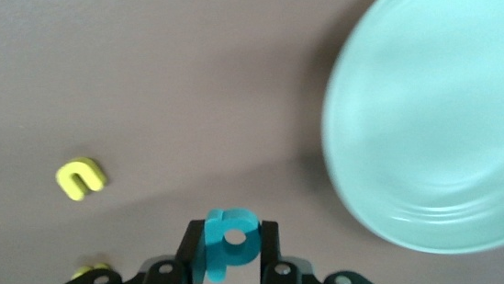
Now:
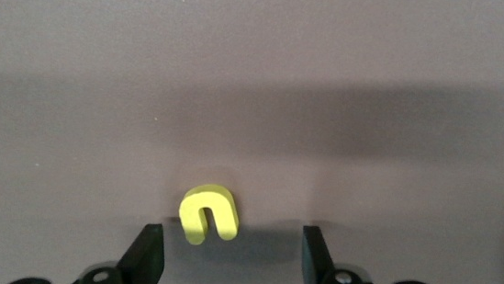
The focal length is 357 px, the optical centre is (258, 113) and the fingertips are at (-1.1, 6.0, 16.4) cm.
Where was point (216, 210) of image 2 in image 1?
[83, 174]
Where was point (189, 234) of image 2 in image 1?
[69, 192]
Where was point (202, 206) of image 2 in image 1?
[71, 172]
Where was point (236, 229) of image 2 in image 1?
[102, 183]
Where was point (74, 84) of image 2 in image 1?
out of view
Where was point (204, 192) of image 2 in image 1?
[70, 163]
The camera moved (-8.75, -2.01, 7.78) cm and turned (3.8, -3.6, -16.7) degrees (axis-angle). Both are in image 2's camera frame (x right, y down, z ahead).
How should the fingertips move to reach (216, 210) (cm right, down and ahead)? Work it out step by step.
In image 1: (83, 174)
Lens distortion: small
Corrected for the turn = (83, 174) rotated by (-3.8, 3.6, 16.7) degrees = (95, 147)
Shift in x = 95 − 216 = -121 px
Pixels from centre = 95 − 258 = -163 px
Depth = (focal length × move right − pixels from centre × move ahead) / shift = (357 × (-8.75) − (-163) × 7.78) / (-121) = (-3123.75 − (-1268.14)) / (-121) = -1855.61 / (-121) = 15.3 cm
Right of the camera = (x − centre x) × depth / focal length = (216 − 258) × 15.3 / 357 = -1.8 cm
Down from the camera = (y − centre y) × depth / focal length = (210 − 113) × 15.3 / 357 = 4.2 cm
Offset = (right, down, depth) − fingertips = (-1.8, 4.2, 15.3) − (-1.1, 6.0, 16.4) = (-0.7, -1.8, -1.1) cm
Between the fingers? no
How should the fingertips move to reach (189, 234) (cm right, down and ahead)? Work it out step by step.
In image 1: (69, 192)
Lens distortion: small
Corrected for the turn = (69, 192) rotated by (-3.8, 3.6, 16.7) degrees = (77, 160)
Shift in x = 77 − 189 = -112 px
Pixels from centre = 77 − 258 = -181 px
Depth = (focal length × move right − pixels from centre × move ahead) / shift = (357 × (-8.75) − (-181) × 7.78) / (-112) = (-3123.75 − (-1408.18)) / (-112) = -1715.57 / (-112) = 15.3 cm
Right of the camera = (x − centre x) × depth / focal length = (189 − 258) × 15.3 / 357 = -3.0 cm
Down from the camera = (y − centre y) × depth / focal length = (234 − 113) × 15.3 / 357 = 5.2 cm
Offset = (right, down, depth) − fingertips = (-3.0, 5.2, 15.3) − (-1.1, 6.0, 16.4) = (-1.9, -0.8, -1.1) cm
Between the fingers? yes
